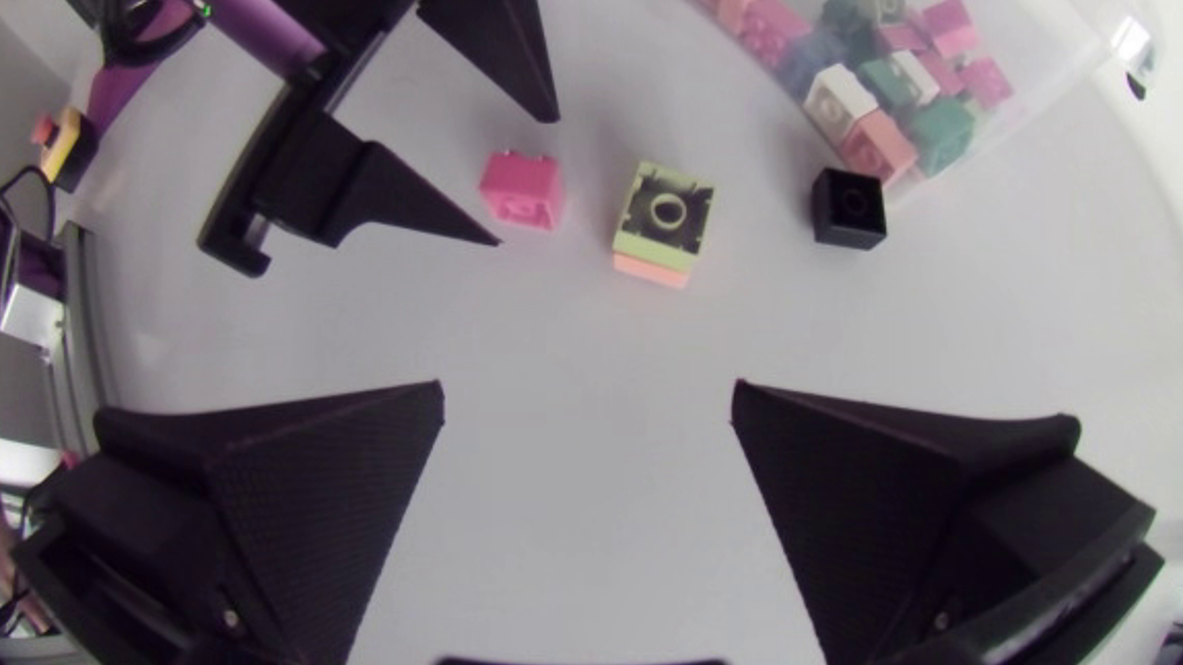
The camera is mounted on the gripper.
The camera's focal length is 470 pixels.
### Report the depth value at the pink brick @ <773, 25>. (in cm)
21.5 cm.

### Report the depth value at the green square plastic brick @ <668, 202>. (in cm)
17.5 cm.

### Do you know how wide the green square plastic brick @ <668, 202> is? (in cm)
3.0 cm.

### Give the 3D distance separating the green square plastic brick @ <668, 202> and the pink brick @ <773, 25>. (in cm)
13.3 cm.

